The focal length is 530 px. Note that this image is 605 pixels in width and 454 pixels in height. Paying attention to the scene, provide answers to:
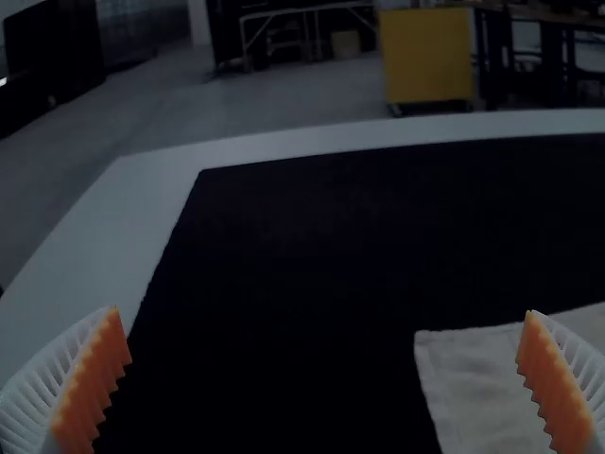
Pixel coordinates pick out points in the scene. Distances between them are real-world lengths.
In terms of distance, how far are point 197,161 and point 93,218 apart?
0.262 meters

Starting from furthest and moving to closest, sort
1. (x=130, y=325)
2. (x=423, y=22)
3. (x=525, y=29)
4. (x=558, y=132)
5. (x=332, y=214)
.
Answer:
(x=525, y=29) > (x=423, y=22) > (x=558, y=132) > (x=332, y=214) > (x=130, y=325)

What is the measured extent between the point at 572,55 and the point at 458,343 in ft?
14.266

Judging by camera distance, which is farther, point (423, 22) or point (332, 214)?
point (423, 22)

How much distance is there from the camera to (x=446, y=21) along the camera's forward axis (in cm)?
387.0

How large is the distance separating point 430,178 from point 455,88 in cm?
370.4

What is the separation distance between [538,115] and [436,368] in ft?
2.756

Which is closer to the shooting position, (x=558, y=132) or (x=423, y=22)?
(x=558, y=132)

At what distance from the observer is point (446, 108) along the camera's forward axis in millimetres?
4150

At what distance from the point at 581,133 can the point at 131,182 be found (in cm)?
86.9

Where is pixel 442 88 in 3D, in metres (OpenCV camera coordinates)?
(0.981, -1.242, 4.138)

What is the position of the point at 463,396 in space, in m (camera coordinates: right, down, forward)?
(0.102, 0.119, 0.359)

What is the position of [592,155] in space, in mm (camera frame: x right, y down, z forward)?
(461, -140, 784)

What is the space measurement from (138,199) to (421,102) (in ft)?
12.301

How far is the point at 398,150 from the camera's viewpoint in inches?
34.27

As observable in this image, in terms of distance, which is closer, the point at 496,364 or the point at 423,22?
the point at 496,364

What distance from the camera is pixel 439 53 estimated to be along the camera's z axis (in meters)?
4.002

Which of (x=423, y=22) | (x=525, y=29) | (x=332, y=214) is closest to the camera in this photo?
(x=332, y=214)

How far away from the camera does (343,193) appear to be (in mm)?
725

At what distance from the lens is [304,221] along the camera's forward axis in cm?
65.9

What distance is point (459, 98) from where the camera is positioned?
165.37 inches

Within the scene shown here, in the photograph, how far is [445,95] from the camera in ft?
13.667

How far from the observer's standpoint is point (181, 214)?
72.9 cm
